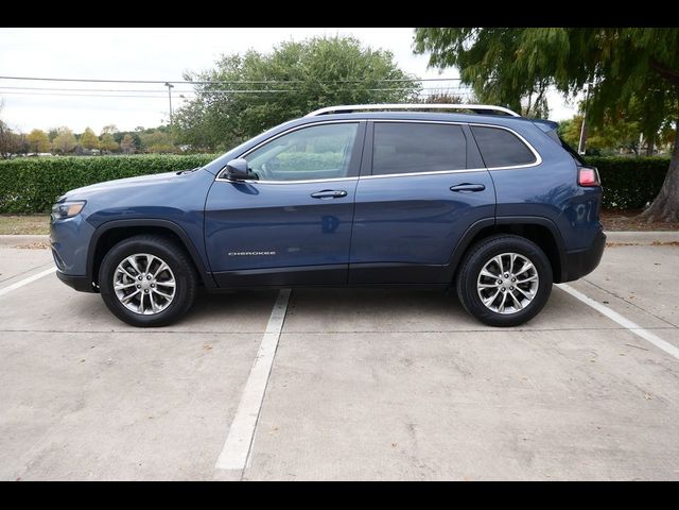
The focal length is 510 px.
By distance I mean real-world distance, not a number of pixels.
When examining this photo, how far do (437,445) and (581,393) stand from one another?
1.22 metres

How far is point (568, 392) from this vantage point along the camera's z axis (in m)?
3.39

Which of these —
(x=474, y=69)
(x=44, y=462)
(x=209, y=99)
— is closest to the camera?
(x=44, y=462)

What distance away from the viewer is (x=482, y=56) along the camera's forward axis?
33.2ft

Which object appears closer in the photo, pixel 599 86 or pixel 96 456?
pixel 96 456

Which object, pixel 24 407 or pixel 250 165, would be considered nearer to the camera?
pixel 24 407

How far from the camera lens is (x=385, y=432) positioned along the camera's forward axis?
2924mm

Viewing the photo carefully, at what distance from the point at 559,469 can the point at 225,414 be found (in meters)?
1.89

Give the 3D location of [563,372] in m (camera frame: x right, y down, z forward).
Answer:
(1.61, 0.84, 3.68)

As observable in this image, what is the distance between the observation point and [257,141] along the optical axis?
447 cm

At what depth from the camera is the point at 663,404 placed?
324cm

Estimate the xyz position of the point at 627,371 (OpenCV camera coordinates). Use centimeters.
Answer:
(208, 84, 370)

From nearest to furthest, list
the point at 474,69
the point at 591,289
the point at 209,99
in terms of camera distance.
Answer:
the point at 591,289, the point at 474,69, the point at 209,99

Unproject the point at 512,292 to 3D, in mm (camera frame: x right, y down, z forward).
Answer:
(1529, 332, 4512)

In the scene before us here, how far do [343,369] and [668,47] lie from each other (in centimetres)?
778

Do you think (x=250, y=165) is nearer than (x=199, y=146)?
Yes

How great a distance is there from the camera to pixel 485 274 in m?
4.47

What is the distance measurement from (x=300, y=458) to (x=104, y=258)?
108 inches

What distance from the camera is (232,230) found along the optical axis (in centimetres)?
435

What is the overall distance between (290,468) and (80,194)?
126 inches

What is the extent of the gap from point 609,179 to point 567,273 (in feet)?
25.2

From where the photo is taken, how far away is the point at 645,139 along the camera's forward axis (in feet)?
42.8

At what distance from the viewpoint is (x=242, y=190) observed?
4336mm
